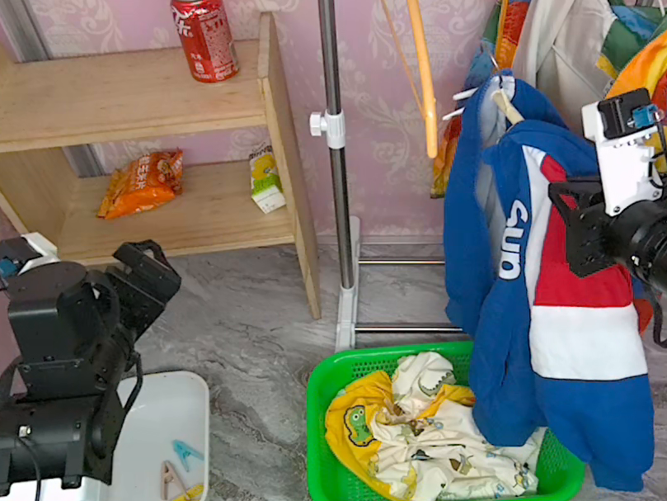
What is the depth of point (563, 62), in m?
0.807
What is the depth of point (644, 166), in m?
0.474
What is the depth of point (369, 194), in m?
1.174
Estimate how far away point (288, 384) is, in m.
1.022
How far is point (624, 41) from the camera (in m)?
0.705
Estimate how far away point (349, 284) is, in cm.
107.2
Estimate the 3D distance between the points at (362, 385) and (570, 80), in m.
0.525
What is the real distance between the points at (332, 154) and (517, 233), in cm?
31.4
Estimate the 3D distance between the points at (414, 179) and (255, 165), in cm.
31.0
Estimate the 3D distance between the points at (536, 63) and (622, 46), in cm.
12.9
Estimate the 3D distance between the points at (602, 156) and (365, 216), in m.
0.751
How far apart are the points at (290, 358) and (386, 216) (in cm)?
35.2
